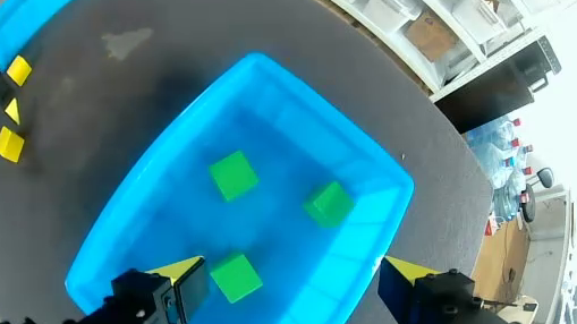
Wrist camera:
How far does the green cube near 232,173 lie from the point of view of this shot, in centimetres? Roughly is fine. 17cm
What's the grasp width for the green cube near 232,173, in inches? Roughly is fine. 1in
